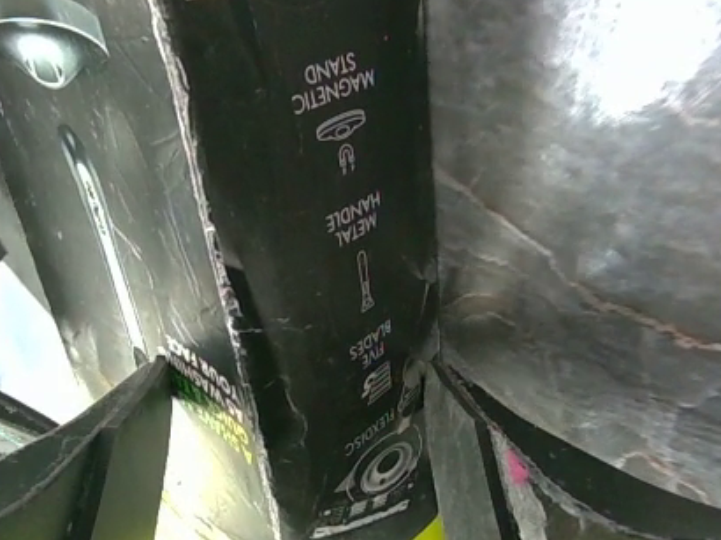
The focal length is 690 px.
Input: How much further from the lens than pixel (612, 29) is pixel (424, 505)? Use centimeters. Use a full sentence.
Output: With pixel (612, 29) set to zero depth, pixel (424, 505) sits at 5.7 cm.
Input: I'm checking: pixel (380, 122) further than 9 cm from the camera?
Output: yep
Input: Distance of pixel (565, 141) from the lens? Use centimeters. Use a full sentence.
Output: From the look of it, pixel (565, 141) is 11.5 cm from the camera.
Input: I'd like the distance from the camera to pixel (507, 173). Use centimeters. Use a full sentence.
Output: Pixel (507, 173) lies at roughly 12.6 cm from the camera.
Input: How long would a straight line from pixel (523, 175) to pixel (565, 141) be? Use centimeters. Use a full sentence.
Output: distance from pixel (523, 175) to pixel (565, 141) is roughly 1.1 cm
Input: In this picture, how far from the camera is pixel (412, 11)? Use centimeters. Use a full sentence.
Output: In this image, the depth of pixel (412, 11) is roughly 11.8 cm.
